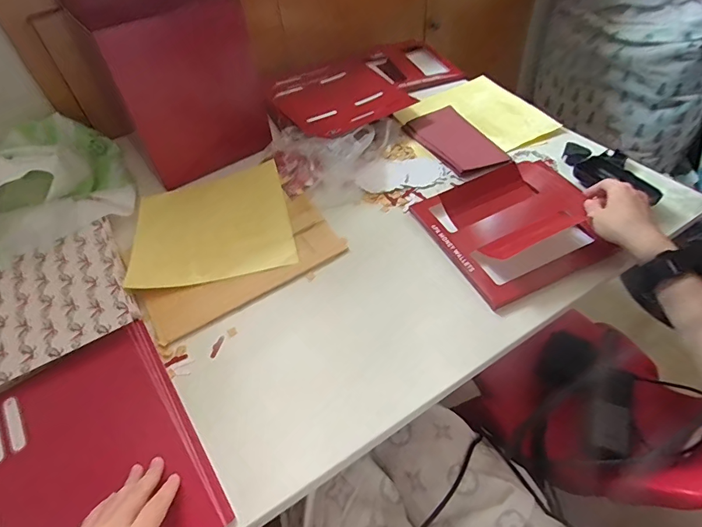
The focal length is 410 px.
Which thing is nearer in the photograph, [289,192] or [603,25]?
[289,192]

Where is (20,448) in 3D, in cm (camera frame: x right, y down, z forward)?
(-32.5, 18.2, 39.9)

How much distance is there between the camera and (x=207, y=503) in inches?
14.12

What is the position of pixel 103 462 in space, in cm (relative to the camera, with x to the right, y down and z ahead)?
(-23.6, 18.9, 38.8)

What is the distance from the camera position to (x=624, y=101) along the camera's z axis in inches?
48.38

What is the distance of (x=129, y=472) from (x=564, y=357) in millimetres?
641

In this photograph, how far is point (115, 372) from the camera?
1.440 feet

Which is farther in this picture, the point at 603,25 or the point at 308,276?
the point at 603,25

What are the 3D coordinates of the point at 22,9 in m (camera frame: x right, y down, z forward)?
(-0.507, -0.392, 0.625)

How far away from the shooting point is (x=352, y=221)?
0.60 metres

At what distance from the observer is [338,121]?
0.70m

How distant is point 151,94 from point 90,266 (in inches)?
11.19

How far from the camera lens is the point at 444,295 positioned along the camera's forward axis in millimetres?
515

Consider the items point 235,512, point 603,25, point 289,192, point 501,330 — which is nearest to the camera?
point 235,512

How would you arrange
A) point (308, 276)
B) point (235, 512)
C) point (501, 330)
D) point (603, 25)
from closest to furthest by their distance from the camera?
point (235, 512)
point (501, 330)
point (308, 276)
point (603, 25)

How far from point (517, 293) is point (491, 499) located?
23.0cm

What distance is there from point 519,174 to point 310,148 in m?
0.31

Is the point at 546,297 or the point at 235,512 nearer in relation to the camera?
the point at 235,512

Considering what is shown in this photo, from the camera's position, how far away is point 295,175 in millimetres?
645

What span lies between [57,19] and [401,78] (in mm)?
610

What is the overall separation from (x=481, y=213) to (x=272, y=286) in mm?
295

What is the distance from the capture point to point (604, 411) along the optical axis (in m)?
0.64

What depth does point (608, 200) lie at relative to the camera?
495 mm
